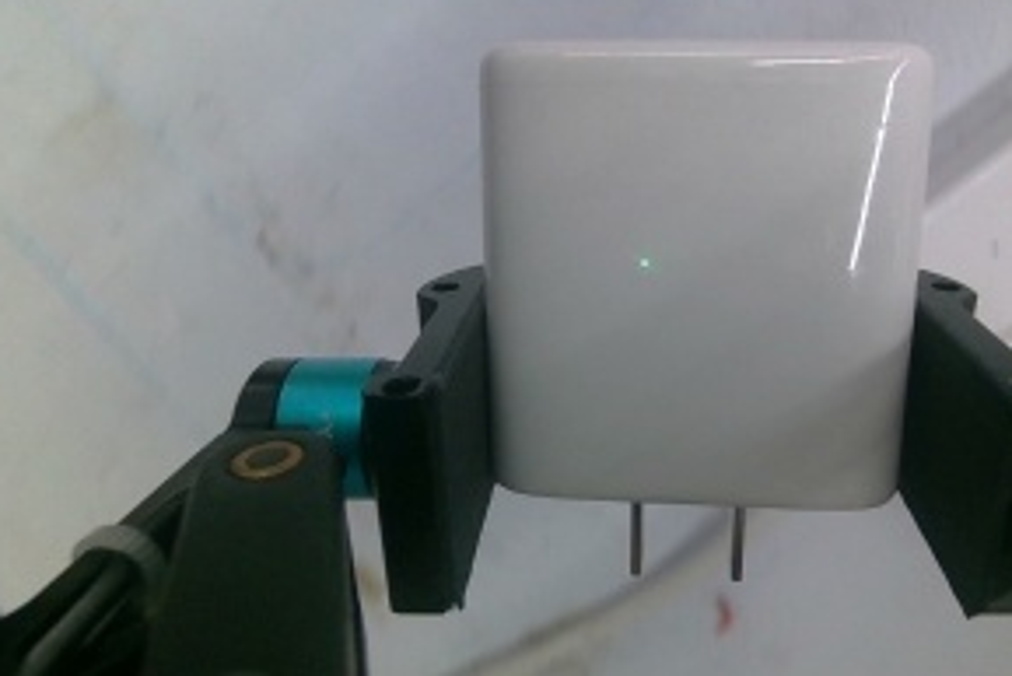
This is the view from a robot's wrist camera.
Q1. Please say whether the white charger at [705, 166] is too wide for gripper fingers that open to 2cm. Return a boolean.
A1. true

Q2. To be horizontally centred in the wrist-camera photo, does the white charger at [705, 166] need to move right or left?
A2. left

